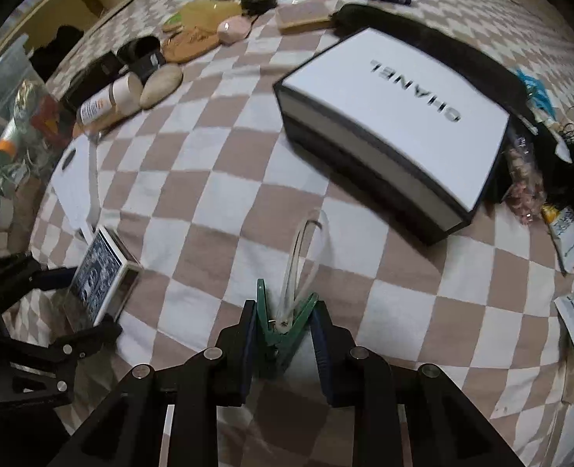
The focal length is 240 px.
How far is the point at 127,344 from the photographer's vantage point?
0.461 feet

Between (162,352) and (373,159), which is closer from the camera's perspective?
(373,159)

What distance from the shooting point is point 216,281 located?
0.142 m

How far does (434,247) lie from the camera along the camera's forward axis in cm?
12.4

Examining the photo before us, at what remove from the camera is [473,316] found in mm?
108

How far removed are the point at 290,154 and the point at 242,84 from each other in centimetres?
9.7

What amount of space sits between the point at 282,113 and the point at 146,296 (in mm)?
154

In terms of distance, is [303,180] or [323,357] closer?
[323,357]

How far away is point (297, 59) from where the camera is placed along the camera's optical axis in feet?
0.597

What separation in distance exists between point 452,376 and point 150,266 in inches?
8.57

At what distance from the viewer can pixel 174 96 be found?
205mm

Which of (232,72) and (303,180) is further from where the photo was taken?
(232,72)

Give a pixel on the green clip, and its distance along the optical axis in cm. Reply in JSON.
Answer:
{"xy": [301, 320], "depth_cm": 11.3}

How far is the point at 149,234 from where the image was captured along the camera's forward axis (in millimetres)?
160

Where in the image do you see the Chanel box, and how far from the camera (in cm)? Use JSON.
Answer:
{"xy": [392, 124], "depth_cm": 9.8}

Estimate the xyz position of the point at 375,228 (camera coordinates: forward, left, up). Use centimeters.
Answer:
(13.3, -5.2, 0.4)

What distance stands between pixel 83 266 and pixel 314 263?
0.194m

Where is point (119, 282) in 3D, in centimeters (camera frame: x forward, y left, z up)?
(14.1, 12.2, -3.4)

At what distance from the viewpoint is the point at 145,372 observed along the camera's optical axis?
0.193ft
